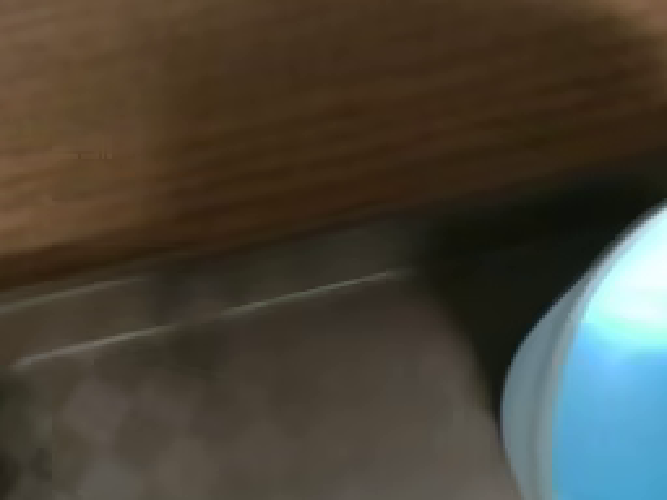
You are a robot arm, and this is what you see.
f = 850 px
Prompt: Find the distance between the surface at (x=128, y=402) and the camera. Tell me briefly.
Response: About 0.195 metres.

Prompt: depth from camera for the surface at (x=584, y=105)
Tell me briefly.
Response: Its depth is about 0.205 metres.

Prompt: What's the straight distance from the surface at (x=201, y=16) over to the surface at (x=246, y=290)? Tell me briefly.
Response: They're about 0.069 metres apart.

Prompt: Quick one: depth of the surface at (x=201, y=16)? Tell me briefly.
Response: Around 0.210 metres.

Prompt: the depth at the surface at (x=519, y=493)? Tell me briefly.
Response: I'd estimate 0.189 metres.

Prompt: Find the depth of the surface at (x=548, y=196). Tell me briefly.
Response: Somewhere near 0.198 metres.

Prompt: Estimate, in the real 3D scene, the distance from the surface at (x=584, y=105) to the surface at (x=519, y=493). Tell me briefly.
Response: My estimate is 0.094 metres.

